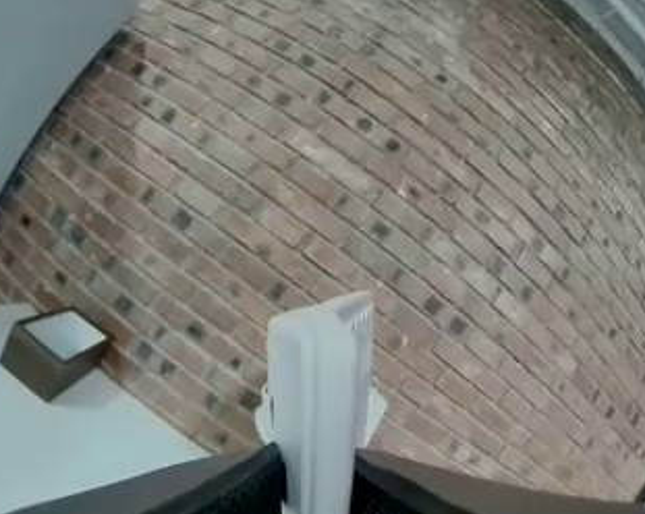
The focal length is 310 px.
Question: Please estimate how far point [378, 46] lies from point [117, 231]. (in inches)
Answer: Approx. 30.3 in.

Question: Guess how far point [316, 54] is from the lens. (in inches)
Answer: Approx. 27.8 in.

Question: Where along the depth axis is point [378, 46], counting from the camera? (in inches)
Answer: Approx. 28.5 in.

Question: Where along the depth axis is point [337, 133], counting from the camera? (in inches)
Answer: Approx. 27.3 in.

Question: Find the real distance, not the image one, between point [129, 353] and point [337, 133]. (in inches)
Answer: Approx. 27.0 in.

